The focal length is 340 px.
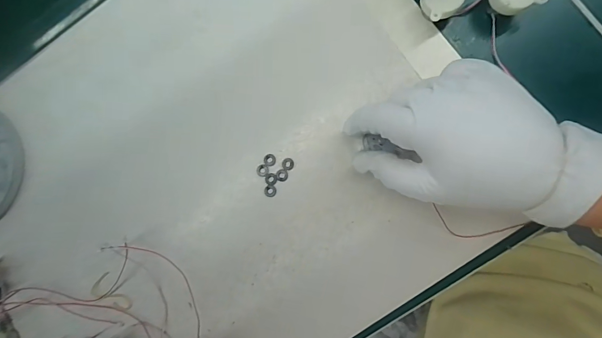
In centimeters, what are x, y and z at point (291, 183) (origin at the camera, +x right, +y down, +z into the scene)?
(-0.8, 1.3, 29.4)

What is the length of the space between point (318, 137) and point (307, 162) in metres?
0.024

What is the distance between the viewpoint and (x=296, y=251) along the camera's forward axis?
29.0cm

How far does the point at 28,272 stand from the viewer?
0.323m

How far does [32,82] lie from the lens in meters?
0.314

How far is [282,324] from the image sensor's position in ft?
0.942

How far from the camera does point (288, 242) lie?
0.292 meters

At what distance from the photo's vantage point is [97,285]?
0.303 meters

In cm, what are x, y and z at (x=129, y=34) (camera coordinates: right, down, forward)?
(-16.9, -13.3, 32.6)

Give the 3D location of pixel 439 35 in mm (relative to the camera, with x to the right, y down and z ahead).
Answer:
(116, -112, 288)

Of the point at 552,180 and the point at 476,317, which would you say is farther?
the point at 476,317

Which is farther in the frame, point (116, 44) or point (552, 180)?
point (116, 44)

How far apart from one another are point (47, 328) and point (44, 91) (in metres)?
0.217

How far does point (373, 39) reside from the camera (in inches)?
11.71

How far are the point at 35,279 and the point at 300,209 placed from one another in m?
0.275

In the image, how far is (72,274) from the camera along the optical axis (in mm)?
345

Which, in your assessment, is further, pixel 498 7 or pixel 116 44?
pixel 116 44

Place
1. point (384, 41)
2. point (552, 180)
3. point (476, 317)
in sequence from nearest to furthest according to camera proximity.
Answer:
point (552, 180), point (476, 317), point (384, 41)

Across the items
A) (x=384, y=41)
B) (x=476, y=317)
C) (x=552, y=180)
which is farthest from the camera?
(x=384, y=41)

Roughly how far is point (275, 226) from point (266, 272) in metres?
0.040

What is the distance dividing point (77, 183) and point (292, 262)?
0.219m

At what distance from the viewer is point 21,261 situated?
1.039 feet

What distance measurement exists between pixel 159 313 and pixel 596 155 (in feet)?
1.099
